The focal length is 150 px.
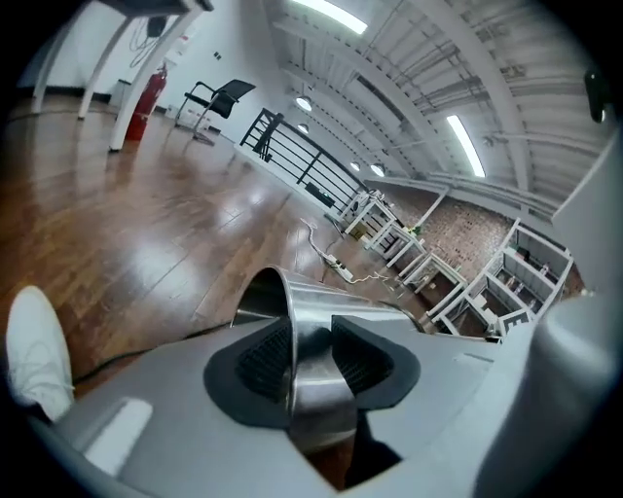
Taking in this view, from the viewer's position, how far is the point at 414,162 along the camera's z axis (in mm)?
3880

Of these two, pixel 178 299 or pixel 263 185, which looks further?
pixel 263 185

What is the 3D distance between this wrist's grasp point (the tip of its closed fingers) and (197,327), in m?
0.266

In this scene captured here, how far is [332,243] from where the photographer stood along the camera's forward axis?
1.310m

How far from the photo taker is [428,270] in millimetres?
2582

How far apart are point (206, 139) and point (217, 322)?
245.0cm

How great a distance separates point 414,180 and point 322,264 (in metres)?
5.378

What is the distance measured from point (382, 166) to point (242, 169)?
14.518 ft

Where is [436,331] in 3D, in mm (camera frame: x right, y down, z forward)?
(1577, 1077, 1351)

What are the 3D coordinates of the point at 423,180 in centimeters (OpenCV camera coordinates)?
(365.5, -213.2, 383.3)

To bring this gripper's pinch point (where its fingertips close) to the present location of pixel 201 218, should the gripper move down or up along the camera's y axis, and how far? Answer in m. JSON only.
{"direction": "up", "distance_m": 0.152}

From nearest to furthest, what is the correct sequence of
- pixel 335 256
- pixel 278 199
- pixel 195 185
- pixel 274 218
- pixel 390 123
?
pixel 195 185, pixel 274 218, pixel 335 256, pixel 278 199, pixel 390 123

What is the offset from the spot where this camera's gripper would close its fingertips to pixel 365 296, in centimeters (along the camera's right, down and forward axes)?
(32.3, 25.5, 72.9)

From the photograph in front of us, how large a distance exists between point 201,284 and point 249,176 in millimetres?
1381

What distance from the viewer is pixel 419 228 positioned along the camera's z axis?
2616mm

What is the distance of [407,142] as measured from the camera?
3.230 m

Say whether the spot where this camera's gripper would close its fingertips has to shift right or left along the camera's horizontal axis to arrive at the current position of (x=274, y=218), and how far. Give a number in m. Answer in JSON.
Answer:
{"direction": "left", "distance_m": 0.240}

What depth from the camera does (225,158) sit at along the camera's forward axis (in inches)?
52.98

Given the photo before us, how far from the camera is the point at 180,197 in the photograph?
17.25 inches

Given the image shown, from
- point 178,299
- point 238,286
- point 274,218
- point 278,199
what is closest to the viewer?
point 178,299

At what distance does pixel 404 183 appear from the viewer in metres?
4.617

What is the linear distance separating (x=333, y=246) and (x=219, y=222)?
36.17 inches

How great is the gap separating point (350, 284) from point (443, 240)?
3.256 metres

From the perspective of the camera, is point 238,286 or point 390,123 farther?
point 390,123

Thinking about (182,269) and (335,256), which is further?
(335,256)

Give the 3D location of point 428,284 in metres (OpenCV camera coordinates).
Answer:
(2.404, 0.792, 2.477)

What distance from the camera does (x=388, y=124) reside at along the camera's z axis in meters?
2.759
